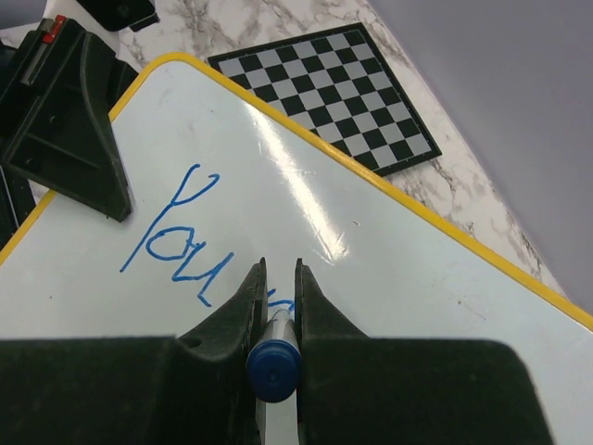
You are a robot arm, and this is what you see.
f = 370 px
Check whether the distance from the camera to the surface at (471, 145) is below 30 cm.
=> No
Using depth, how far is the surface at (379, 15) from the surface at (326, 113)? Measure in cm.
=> Straight line: 30.9 cm.
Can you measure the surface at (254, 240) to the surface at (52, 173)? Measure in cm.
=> Just about 13.7 cm.
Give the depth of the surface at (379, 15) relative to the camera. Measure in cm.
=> 76.4 cm.
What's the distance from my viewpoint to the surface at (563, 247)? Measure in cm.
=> 58.7 cm, roughly.
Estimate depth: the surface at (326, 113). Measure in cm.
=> The camera is 63.1 cm from the surface at (326, 113).
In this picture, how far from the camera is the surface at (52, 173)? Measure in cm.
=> 22.6 cm.
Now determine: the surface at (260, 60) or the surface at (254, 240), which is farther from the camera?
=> the surface at (260, 60)
